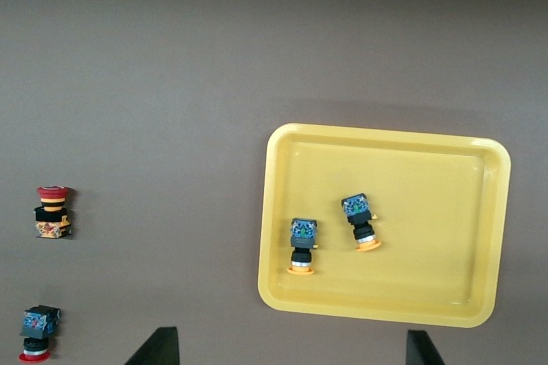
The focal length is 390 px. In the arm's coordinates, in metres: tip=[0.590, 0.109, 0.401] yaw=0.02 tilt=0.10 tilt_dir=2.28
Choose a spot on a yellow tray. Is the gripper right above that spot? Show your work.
Yellow tray: pixel (436, 189)
Going straight down, the gripper lands at: (330, 228)
Error right in the picture ≈ 0.153 m
Error up in the picture ≈ 0.056 m
Picture right, in the arm's axes = (cos(yaw), sin(yaw)) = (cos(0.02), sin(0.02)) = (1.000, 0.020)
Picture up, in the arm's axes = (-sin(yaw), cos(yaw)) = (-0.020, 1.000)
Move = error right × picture right + error up × picture up = 0.153 × (1.000, 0.020) + 0.056 × (-0.020, 1.000) = (0.152, 0.059) m
Goal = tip + move = (0.590, 0.109) + (0.152, 0.059) = (0.742, 0.168) m
Distance to move = √(0.152² + 0.059²) = 0.163 m
Lined up (within 0.02 m)? 0.163 ≥ 0.02, so no
